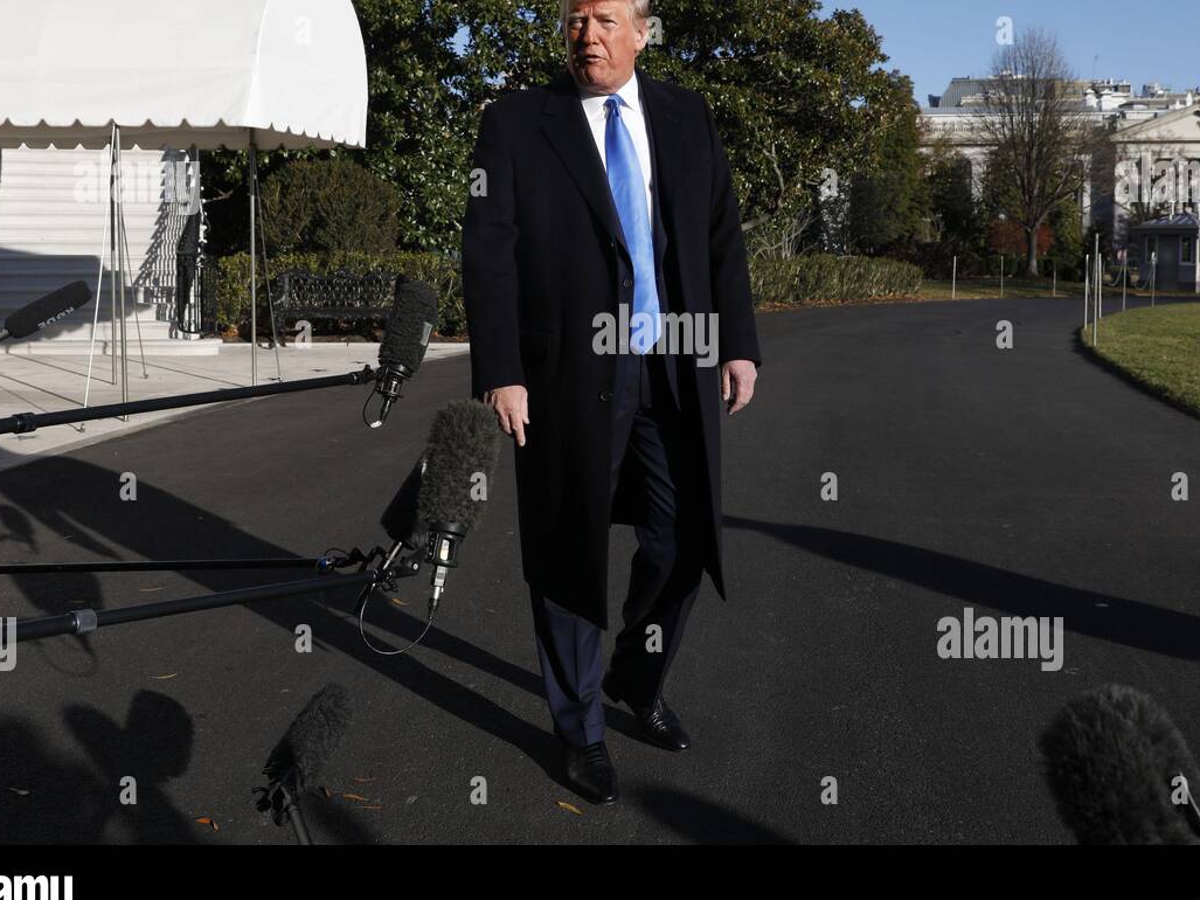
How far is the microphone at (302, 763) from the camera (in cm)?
238.9
